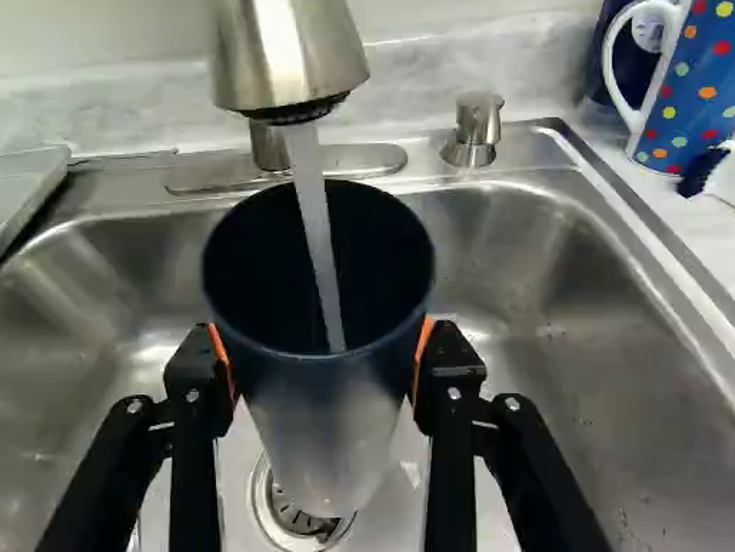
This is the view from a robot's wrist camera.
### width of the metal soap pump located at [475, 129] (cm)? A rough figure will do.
4 cm

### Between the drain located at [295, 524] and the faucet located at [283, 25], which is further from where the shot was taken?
The drain

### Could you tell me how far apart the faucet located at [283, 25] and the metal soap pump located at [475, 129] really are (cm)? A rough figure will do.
29 cm

